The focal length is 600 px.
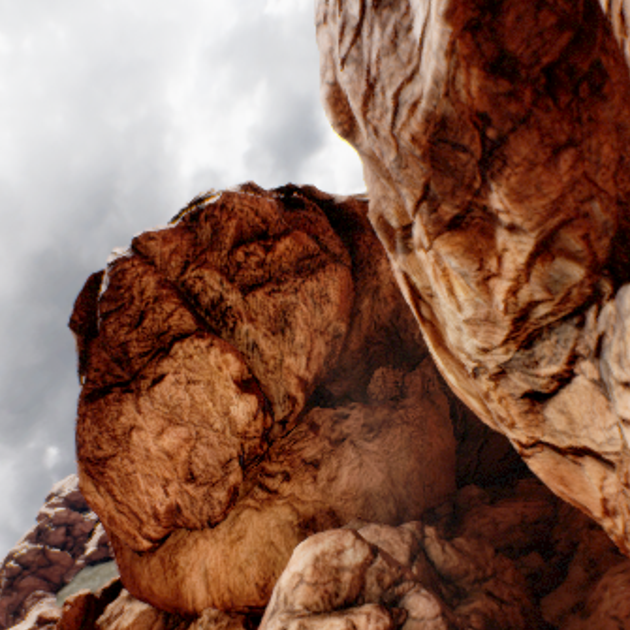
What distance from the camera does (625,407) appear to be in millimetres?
9395

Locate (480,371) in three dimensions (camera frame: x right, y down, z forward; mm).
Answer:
(4206, 1509, 15462)

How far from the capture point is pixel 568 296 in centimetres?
1142

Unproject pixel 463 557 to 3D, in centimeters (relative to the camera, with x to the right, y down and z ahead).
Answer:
(793, 1294, 3063)

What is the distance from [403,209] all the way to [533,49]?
8.04 m

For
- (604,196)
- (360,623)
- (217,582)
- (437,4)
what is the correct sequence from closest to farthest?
1. (604,196)
2. (437,4)
3. (360,623)
4. (217,582)

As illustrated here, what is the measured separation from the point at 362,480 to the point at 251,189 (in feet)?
60.7

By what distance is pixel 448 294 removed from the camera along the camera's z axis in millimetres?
15563

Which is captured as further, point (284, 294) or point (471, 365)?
point (284, 294)

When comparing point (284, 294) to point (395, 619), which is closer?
point (395, 619)

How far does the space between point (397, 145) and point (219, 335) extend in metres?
20.4

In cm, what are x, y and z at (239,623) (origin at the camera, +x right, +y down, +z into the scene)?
(-445, 1830, 3310)

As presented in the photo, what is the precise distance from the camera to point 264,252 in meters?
32.2

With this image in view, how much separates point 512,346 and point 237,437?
21038 millimetres

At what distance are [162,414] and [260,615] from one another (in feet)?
48.8

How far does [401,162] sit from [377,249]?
20430 millimetres

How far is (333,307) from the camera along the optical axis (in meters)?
32.8

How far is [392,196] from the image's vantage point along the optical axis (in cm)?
1745

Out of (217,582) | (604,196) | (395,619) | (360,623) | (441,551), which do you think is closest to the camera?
(604,196)

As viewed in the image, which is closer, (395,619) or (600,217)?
(600,217)

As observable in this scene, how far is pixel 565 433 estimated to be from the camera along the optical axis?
40.7 feet

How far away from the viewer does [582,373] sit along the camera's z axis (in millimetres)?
11126

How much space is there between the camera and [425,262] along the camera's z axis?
1647cm
